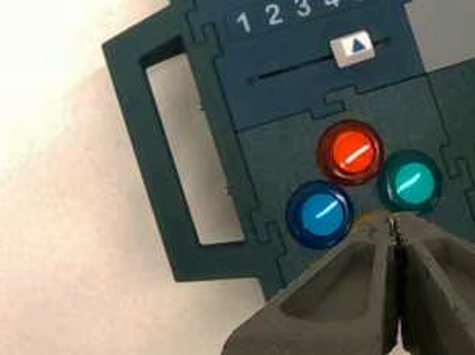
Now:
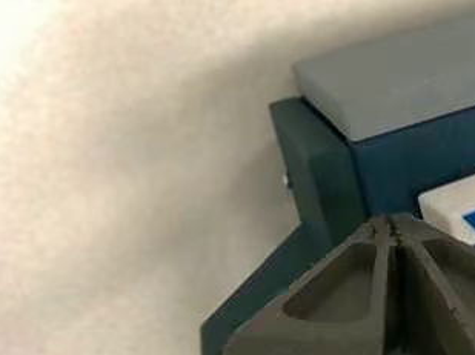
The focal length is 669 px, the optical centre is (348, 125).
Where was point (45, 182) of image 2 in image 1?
[40, 39]
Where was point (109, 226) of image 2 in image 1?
[75, 67]
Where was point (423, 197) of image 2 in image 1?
out of view
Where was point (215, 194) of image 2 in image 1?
hidden
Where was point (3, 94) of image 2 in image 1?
out of view
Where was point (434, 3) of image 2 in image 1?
out of view
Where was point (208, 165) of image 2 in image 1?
hidden
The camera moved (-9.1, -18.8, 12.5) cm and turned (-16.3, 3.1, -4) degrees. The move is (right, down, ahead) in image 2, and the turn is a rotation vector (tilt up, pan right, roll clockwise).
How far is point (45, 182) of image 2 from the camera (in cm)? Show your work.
In image 1: (40, 39)
Lens distortion: small
Without the rotation = (40, 39) rotated by (16.3, -3.1, 4) degrees = (-21, -200)
Parallax in y = -200 - 182 = -382 px
Pixels from centre = -200 - 125 = -325 px
Depth = (focal length * move down - pixels from centre * move ahead) / parallax = (669 * (-18.8) - (-325) * 12.5) / (-382) = (-12577.2 - (-4062.5)) / (-382) = -8514.7 / (-382) = 22.3 cm
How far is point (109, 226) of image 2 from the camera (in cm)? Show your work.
In image 1: (75, 67)
Lens distortion: small
Without the rotation = (75, 67) rotated by (16.3, -3.1, 4) degrees = (22, -162)
Parallax in y = -162 - 226 = -388 px
Pixels from centre = -162 - 125 = -287 px
Depth = (focal length * move down - pixels from centre * move ahead) / parallax = (669 * (-18.8) - (-287) * 12.5) / (-388) = (-12577.2 - (-3587.5)) / (-388) = -8989.7 / (-388) = 23.2 cm
